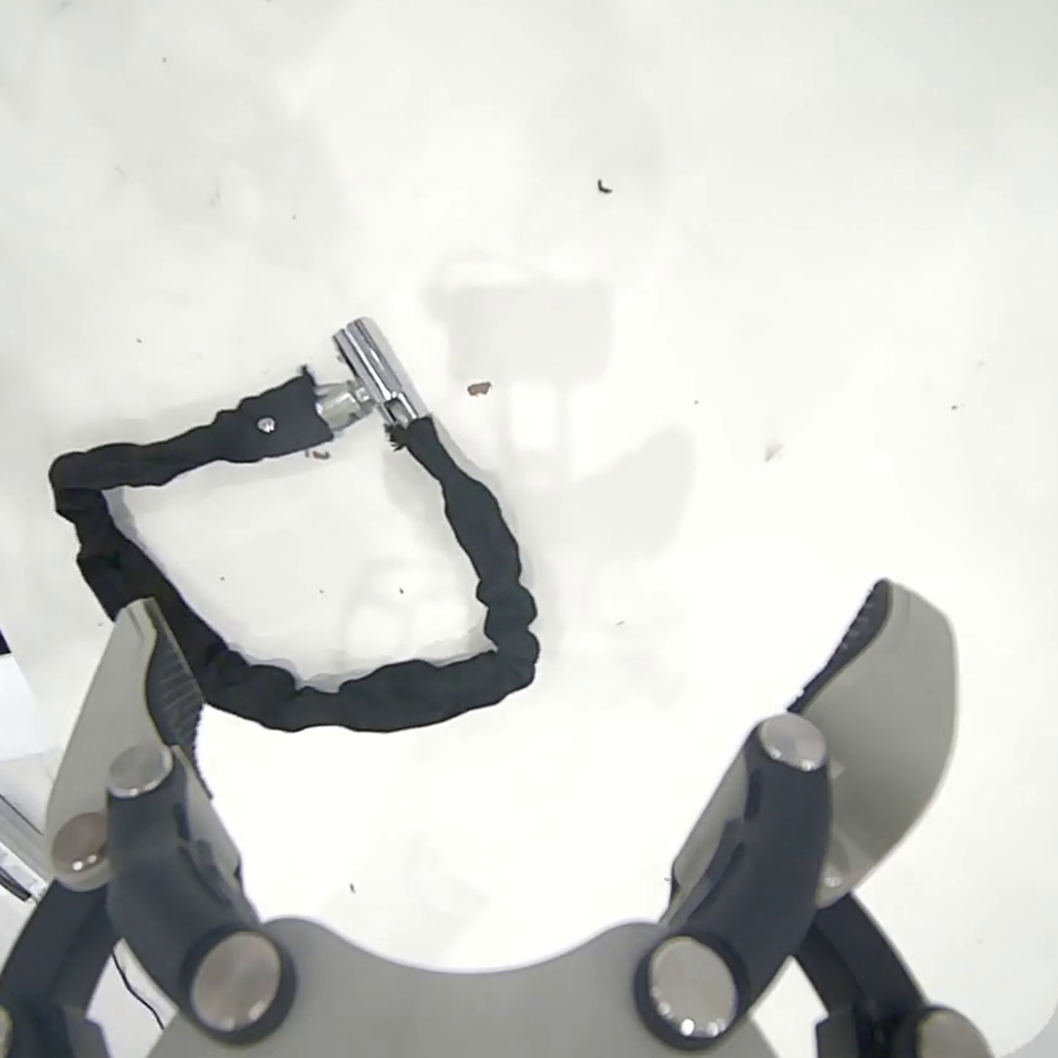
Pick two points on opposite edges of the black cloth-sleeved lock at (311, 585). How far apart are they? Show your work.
Actual size ≈ 17.1 cm
Opposite edges: (231, 409), (378, 731)
Size in the image = √((378 - 231)² + (731 - 409)²) = 354 px
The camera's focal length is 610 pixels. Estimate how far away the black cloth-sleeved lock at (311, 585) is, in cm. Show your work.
Depth = focal length · actual size / size in the image = 610 · 17.1 / 354 = 29.5 cm
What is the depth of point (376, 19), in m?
0.23
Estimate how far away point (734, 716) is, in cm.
31.6
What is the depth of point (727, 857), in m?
0.07
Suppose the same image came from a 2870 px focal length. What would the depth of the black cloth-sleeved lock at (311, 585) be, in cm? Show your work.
Depth = focal length · actual size / size in the image = 2870 · 17.1 / 354 = 138.6 cm
